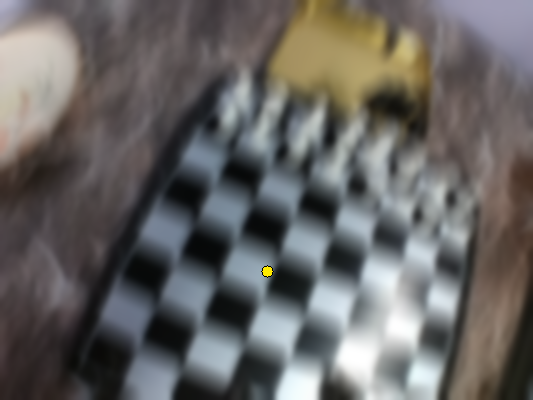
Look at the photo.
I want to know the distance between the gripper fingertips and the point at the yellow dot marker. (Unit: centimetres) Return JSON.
{"answer_cm": 13.4}
